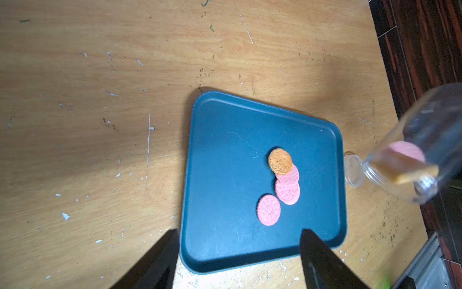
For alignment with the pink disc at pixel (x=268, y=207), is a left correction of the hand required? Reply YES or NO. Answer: NO
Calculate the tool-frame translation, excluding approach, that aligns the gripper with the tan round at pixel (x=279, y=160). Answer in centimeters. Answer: right: 7.1 centimeters; down: 5.0 centimeters
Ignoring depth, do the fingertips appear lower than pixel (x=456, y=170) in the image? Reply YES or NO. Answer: YES
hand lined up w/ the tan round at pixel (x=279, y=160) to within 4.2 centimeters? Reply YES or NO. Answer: NO
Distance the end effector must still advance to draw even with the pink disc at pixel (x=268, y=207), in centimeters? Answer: about 12.2 centimeters
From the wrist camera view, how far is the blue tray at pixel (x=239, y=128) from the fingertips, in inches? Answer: about 6.8 inches
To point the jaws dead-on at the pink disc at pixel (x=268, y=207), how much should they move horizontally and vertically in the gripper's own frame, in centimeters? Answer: right: 5.0 centimeters; down: 10.3 centimeters
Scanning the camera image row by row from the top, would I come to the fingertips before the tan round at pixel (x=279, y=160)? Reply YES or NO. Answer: NO
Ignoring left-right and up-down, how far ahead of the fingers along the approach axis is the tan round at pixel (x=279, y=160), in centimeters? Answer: about 16.4 centimeters
